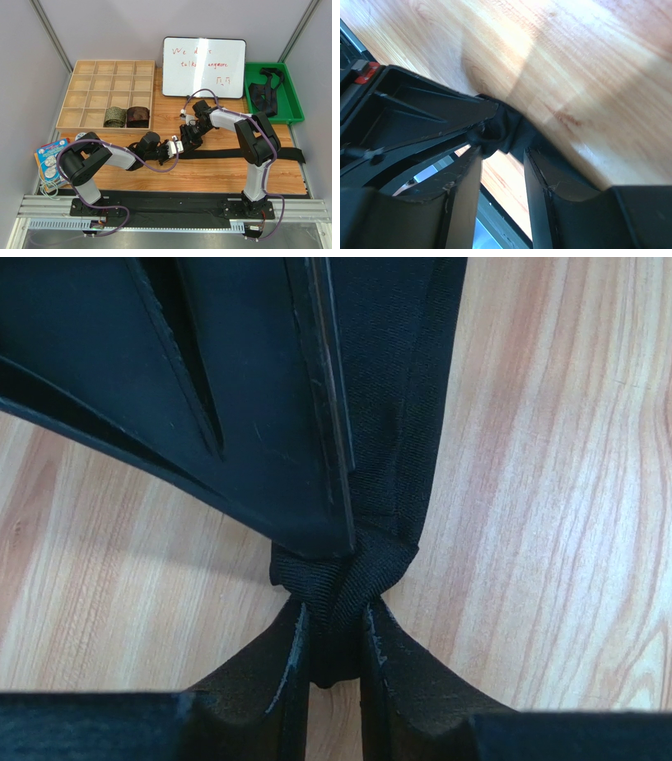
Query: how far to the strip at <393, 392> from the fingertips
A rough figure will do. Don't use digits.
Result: Six centimetres
